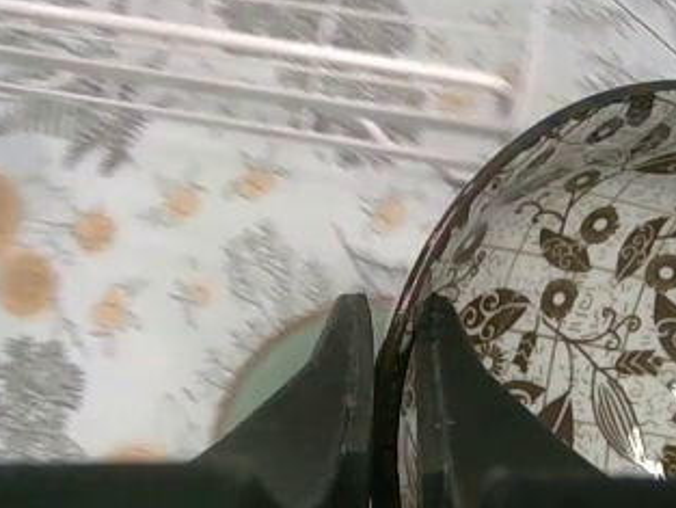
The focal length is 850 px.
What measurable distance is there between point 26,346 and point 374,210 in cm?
16.8

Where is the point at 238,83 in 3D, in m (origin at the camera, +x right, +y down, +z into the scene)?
(-0.045, -0.078, 0.390)

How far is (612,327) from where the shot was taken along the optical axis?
17.1 centimetres

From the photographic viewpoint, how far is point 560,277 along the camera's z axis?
0.553 ft

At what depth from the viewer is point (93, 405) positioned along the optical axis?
384 mm

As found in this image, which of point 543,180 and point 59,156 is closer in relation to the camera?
point 543,180

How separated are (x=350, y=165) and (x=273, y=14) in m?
0.082

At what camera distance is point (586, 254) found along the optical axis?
16.9cm

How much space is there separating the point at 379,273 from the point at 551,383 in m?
0.201

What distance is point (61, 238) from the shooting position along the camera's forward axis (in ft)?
1.303

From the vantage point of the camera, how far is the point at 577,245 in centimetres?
16.9

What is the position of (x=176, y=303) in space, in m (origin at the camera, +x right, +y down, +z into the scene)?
(-0.070, 0.021, 0.382)

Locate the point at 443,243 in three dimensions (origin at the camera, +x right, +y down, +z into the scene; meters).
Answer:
(0.017, -0.002, 0.131)

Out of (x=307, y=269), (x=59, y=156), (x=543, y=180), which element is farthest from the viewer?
(x=59, y=156)

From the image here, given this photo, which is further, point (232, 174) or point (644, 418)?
point (232, 174)

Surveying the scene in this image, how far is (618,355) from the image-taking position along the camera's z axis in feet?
0.561

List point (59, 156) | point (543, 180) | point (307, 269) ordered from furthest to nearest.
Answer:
point (59, 156) → point (307, 269) → point (543, 180)

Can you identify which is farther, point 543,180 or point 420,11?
point 420,11

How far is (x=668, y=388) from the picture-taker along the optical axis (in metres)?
0.171

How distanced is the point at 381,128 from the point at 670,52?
13.0 cm

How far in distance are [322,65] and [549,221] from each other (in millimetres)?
235

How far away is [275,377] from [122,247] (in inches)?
4.67

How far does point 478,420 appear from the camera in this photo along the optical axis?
0.293 ft
